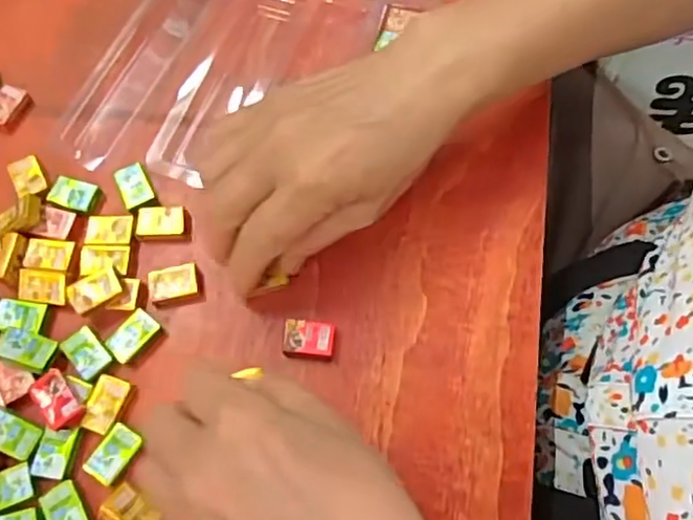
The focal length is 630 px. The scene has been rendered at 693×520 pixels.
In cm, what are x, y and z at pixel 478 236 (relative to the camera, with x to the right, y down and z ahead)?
(7.0, -1.2, 33.2)

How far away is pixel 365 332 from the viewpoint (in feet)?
1.040

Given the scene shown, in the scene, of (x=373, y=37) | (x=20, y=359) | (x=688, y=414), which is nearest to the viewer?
(x=688, y=414)

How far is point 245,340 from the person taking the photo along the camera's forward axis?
1.047ft

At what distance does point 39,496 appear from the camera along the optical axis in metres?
0.289

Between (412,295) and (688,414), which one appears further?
(412,295)

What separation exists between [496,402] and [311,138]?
0.498 feet

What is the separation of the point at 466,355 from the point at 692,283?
10.6cm

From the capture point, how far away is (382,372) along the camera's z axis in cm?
30.9

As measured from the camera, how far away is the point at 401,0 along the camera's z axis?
377 mm

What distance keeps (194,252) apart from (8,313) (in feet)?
0.321

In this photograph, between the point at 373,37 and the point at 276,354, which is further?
the point at 373,37

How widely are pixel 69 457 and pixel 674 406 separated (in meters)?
0.262

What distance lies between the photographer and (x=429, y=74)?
274 mm

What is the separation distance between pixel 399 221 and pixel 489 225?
0.157 feet

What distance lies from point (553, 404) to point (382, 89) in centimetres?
19.0

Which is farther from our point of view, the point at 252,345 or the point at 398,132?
the point at 252,345

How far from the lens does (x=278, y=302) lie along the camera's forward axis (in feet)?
1.057

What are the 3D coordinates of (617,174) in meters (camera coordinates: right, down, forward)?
(0.203, -0.064, 0.471)

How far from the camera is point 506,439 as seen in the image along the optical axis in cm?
29.5

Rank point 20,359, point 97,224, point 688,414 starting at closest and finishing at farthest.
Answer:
point 688,414, point 20,359, point 97,224

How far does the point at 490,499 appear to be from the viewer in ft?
0.940

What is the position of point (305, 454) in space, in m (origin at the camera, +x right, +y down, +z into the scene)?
(-0.014, 0.067, 0.215)
